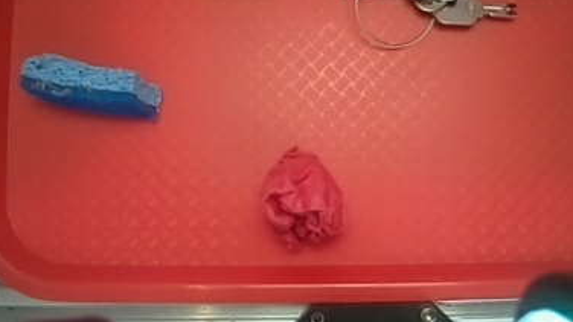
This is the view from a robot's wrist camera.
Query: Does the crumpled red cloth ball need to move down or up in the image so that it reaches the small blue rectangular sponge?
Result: Up.
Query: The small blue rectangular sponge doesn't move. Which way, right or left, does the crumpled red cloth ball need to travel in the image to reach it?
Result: Left.
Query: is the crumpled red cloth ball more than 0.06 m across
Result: No.
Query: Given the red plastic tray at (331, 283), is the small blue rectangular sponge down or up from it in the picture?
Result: Up.
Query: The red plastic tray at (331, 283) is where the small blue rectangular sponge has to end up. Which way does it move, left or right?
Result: Right.
